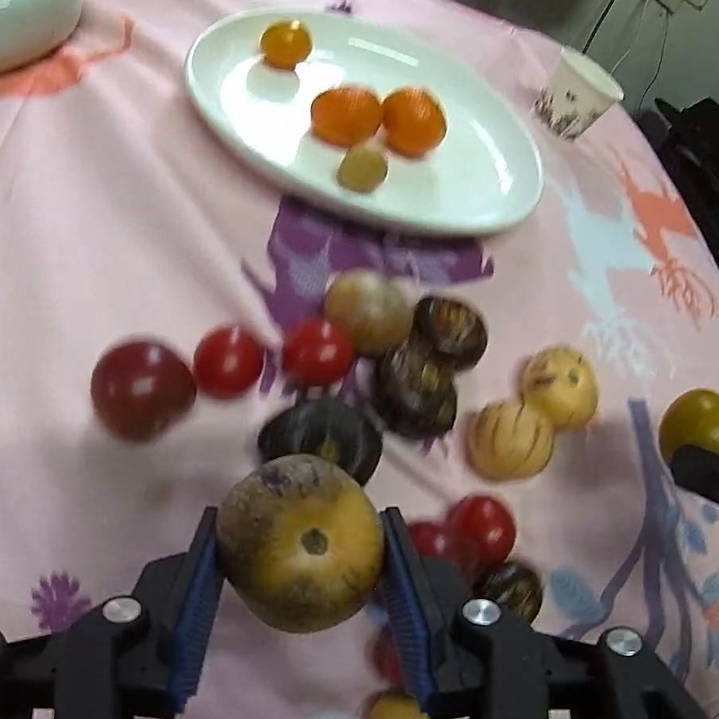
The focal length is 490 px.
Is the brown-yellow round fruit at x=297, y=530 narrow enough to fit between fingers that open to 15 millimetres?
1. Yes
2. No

2

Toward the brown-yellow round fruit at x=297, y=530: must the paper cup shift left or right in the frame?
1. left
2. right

1

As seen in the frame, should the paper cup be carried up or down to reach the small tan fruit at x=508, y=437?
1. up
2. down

2

